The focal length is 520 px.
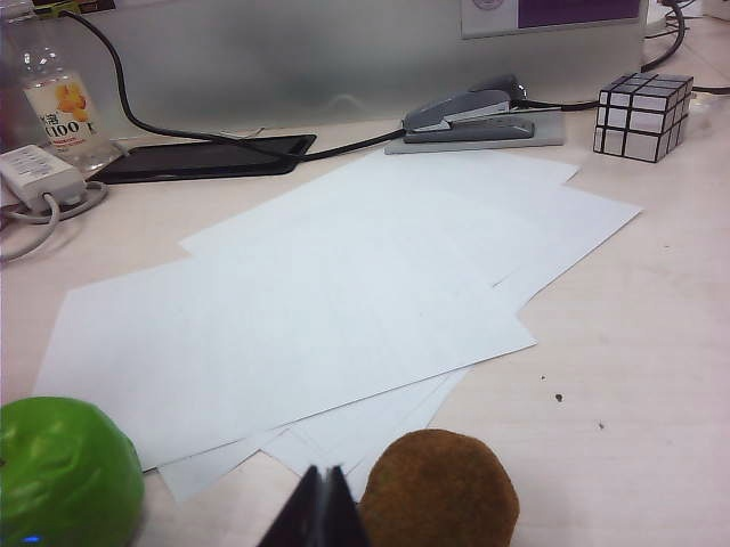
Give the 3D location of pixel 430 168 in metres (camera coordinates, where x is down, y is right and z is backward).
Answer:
(-0.103, 0.058, -0.513)

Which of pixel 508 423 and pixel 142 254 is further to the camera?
pixel 142 254

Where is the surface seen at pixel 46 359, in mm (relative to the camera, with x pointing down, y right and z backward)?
(59, -220, -352)

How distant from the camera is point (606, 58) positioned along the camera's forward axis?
1.857ft

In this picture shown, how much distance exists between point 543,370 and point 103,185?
1.721 feet

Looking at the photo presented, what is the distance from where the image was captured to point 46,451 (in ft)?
0.637

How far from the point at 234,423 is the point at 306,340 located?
0.227 feet

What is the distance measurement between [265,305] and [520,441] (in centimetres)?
19.6

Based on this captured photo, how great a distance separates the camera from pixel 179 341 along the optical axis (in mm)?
346

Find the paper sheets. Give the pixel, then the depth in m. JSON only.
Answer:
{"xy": [342, 307], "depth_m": 0.350}

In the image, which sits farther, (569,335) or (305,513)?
(569,335)

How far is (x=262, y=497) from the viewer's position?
0.241 metres

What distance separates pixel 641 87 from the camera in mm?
446

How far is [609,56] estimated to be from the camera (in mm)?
564

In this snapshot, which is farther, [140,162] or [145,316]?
[140,162]

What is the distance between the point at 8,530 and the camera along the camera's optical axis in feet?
0.583

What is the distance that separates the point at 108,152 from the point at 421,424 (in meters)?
0.595

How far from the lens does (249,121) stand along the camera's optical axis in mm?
708

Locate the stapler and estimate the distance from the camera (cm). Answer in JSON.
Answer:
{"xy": [473, 113], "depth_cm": 53.7}
